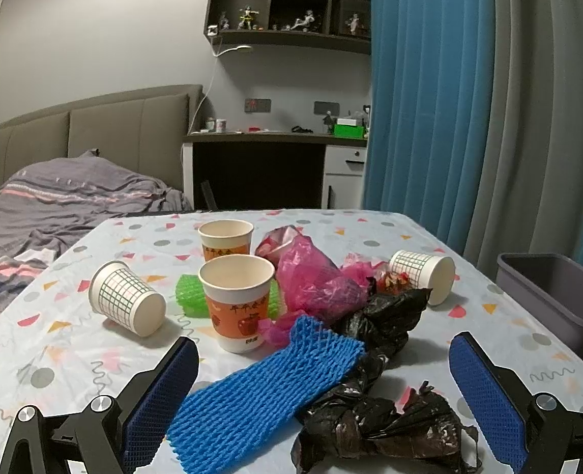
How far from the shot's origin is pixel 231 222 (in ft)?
1.410

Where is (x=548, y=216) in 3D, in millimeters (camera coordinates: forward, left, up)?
(496, -544, 54)

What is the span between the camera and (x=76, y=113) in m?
1.590

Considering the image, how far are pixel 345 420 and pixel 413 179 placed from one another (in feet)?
3.353

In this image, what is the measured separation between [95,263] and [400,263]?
19.32 inches

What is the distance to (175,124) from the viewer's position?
1.666 m

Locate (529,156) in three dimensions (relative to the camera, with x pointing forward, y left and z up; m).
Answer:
(0.529, -0.527, 0.194)

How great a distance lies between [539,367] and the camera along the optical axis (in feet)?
0.802

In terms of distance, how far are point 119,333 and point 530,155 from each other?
81.9 centimetres

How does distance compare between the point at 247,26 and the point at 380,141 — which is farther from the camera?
the point at 247,26

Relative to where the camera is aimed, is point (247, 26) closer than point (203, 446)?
No

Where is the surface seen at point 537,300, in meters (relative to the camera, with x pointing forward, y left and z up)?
(0.354, -0.371, -0.092)

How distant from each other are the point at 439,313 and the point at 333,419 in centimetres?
24.5

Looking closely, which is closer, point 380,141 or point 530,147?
point 530,147

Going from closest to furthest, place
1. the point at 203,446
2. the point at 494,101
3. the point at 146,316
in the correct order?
the point at 203,446 → the point at 146,316 → the point at 494,101

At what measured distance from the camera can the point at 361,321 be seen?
0.281m

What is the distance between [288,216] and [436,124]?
58.6 centimetres

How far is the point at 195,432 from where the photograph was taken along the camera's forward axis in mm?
195

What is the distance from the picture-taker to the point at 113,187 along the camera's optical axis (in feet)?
4.825

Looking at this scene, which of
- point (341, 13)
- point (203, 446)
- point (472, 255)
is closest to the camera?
point (203, 446)

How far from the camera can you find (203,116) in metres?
1.886

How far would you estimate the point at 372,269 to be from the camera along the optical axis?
0.395 metres

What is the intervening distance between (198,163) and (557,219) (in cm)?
159.1
